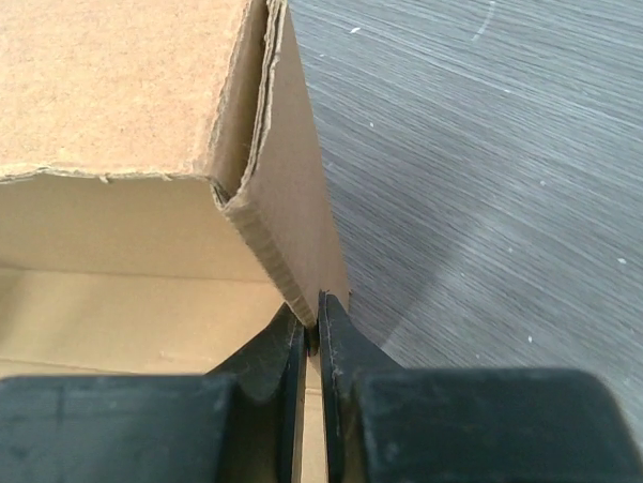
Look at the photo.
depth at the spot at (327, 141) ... 27 cm.
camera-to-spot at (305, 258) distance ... 11 cm.
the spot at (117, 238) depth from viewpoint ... 20 cm.
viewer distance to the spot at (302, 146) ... 11 cm.
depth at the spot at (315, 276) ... 13 cm.
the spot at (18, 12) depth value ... 9 cm.
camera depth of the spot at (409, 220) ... 24 cm.
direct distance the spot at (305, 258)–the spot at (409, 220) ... 14 cm.
